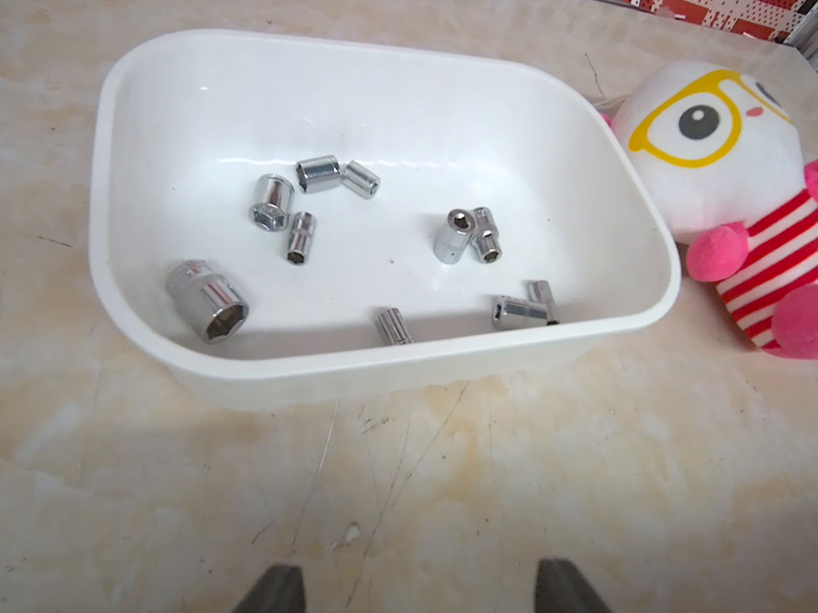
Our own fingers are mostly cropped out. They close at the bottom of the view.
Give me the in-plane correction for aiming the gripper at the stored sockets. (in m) Left: 0.089 meters, up: 0.007 meters.
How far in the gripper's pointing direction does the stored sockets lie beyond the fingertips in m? 0.118 meters.
